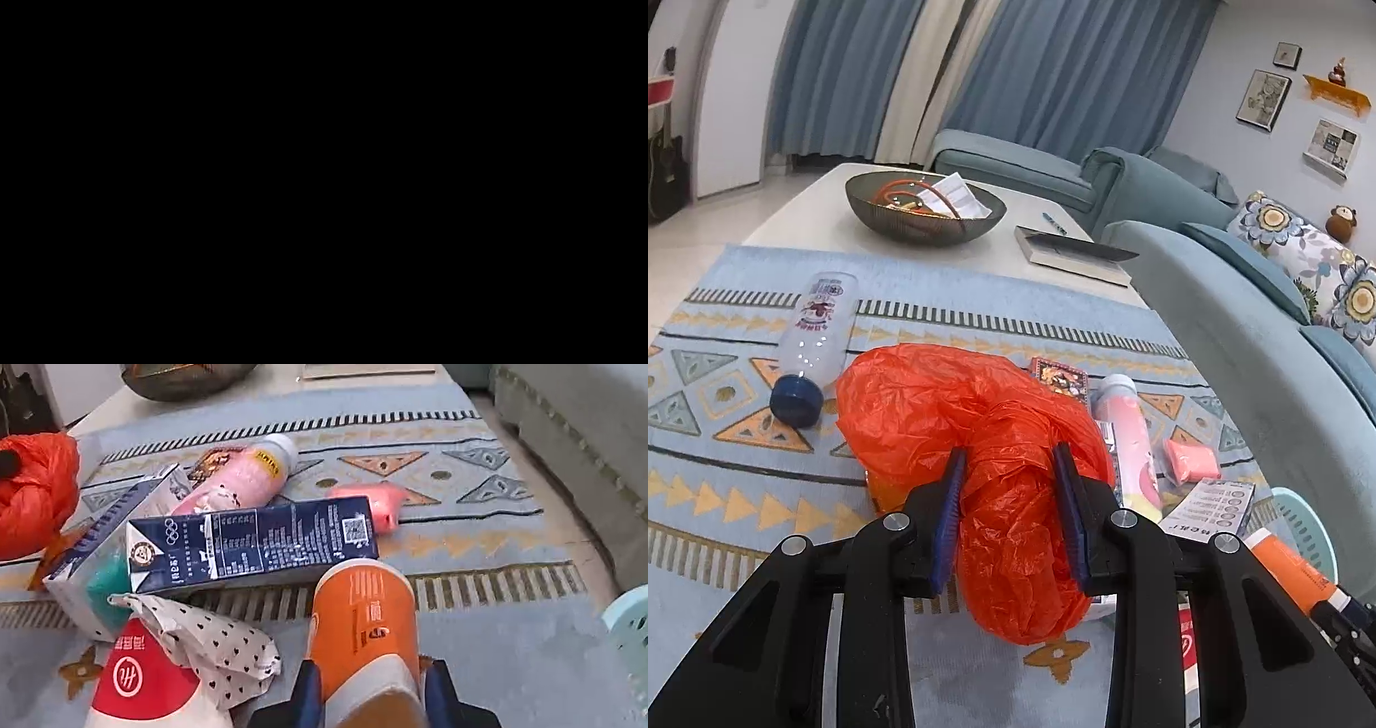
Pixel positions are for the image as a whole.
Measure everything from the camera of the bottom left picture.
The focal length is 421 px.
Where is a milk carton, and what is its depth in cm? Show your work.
Position in the image: (249, 549)
Endpoints: (248, 509), (256, 586)
Size in pixels = sqrt((256 - 248)**2 + (586 - 509)**2) = 77 px
True size ~ 4.0 cm
Distance from the camera = focal length * true size / size in pixels = 421 * 4.0 / 77 = 21.9 cm
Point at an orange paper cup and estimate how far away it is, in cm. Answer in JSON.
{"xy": [368, 678], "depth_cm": 11.7}
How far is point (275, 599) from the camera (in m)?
0.259
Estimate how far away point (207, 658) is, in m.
0.175
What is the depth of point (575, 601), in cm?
24.4
